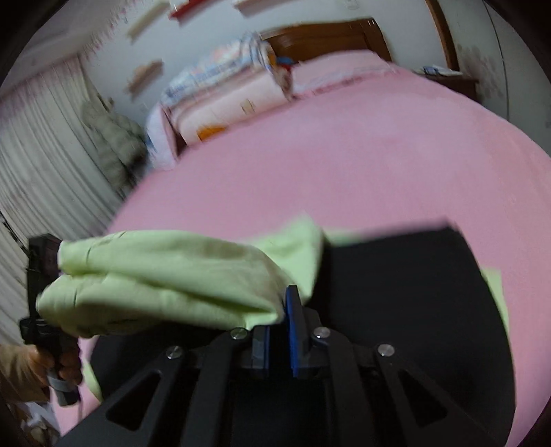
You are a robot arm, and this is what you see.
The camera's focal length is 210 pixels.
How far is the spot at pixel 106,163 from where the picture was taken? 127.3 cm
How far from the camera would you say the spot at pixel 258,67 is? 76.1 cm
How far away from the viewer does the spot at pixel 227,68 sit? 76.5 cm
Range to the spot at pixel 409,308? 15.9 cm
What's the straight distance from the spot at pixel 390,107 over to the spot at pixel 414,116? 11.1 cm
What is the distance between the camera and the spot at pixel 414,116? 40.7 cm
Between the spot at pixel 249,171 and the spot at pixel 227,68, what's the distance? 70.1 cm
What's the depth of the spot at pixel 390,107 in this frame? 49.0 cm
